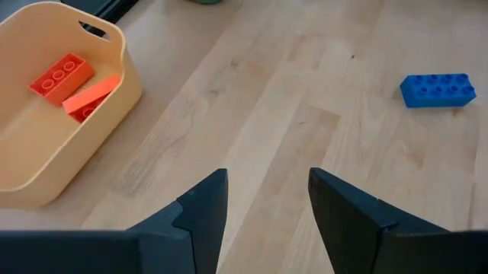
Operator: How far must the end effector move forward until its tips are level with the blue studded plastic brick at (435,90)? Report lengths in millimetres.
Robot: 168 mm more.
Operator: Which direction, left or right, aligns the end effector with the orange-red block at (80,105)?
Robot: Left, judging by the image.
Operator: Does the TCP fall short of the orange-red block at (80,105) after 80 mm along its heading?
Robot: Yes.
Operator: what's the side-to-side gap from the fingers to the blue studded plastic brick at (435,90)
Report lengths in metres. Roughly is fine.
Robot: I'd say 0.19 m to the right.
